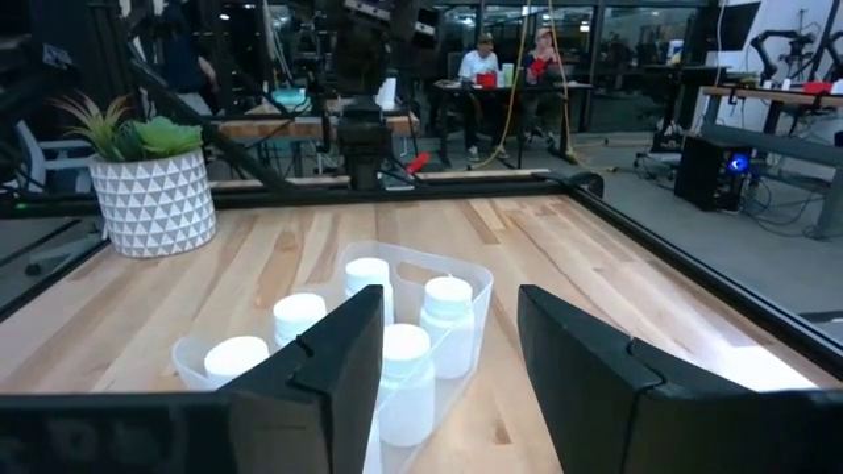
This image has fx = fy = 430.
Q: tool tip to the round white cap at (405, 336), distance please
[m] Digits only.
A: 0.167
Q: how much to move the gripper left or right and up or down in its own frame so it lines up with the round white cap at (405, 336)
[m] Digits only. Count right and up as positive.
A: (-0.020, -0.097)
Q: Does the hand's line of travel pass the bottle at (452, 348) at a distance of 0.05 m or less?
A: no
